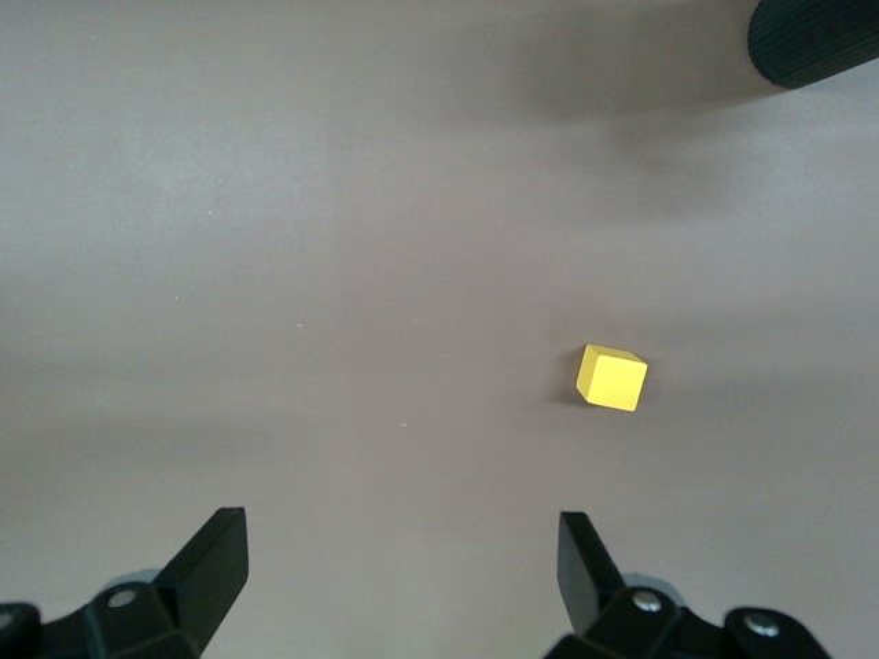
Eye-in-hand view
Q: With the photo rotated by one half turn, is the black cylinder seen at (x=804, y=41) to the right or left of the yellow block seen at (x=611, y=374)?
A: Left.
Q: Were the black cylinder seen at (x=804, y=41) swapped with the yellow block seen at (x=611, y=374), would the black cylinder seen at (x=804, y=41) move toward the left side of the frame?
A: Yes.
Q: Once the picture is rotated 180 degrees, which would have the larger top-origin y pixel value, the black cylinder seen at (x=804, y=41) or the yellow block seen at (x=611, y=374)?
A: The black cylinder.
